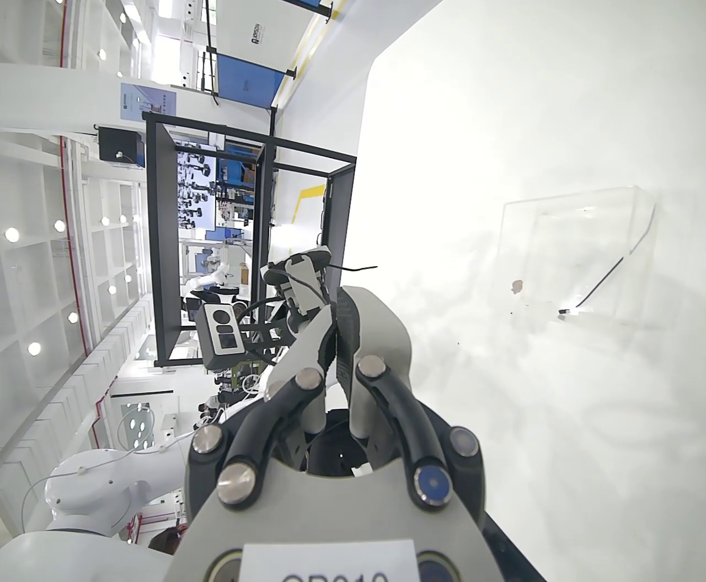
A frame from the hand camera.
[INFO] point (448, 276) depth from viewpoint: 34.2 cm
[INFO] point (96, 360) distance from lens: 332.1 cm
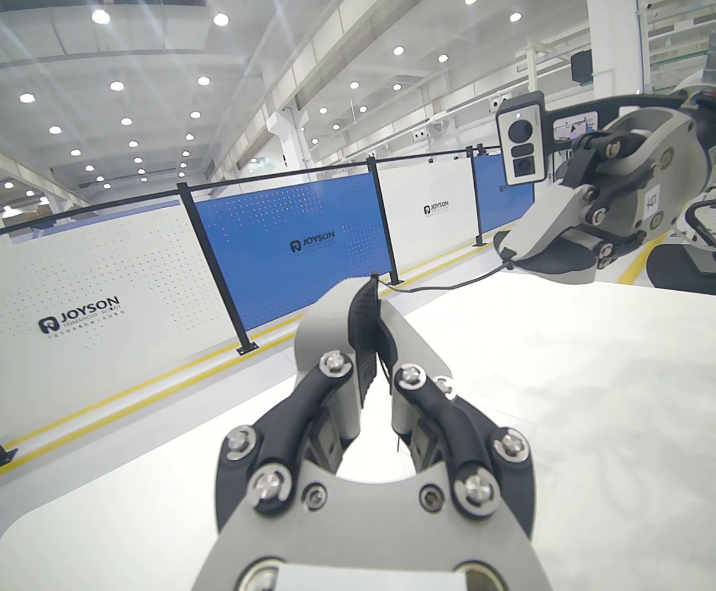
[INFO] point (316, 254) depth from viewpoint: 235.7 cm
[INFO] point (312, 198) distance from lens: 230.2 cm
